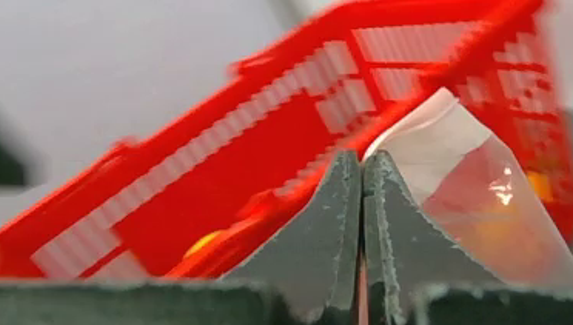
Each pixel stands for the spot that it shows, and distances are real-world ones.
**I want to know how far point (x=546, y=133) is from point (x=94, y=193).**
406mm

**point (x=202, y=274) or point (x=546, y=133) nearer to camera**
Point (x=202, y=274)

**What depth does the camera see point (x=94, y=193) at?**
643mm

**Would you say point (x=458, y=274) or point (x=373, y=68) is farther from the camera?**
Point (x=373, y=68)

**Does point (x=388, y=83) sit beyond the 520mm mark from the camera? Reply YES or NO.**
YES

